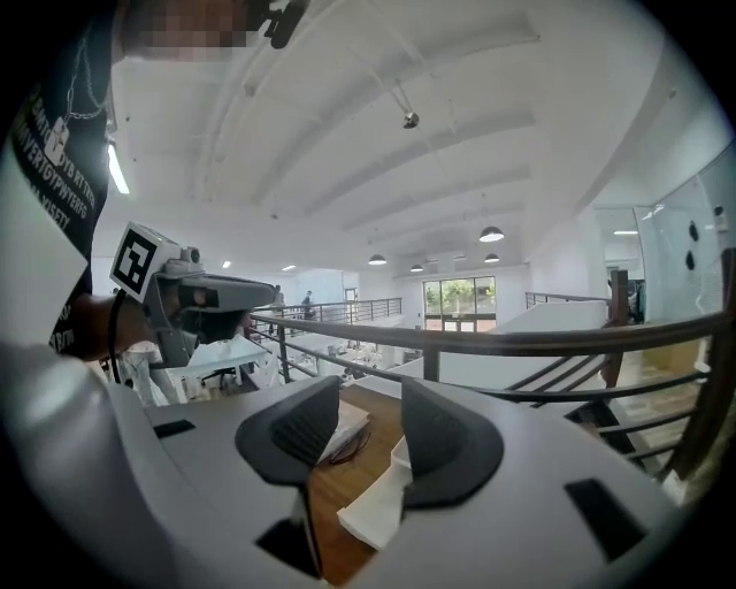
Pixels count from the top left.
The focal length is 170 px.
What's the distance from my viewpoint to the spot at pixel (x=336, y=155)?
About 2.817 meters.
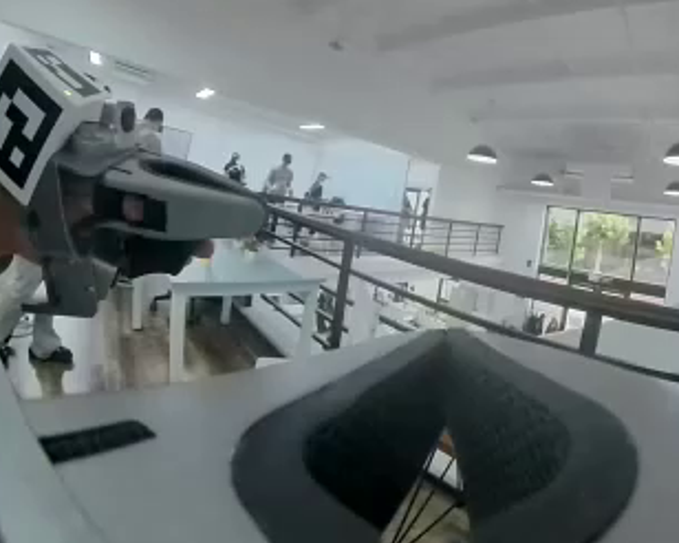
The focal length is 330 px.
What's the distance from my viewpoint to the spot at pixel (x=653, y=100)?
About 3.351 meters.
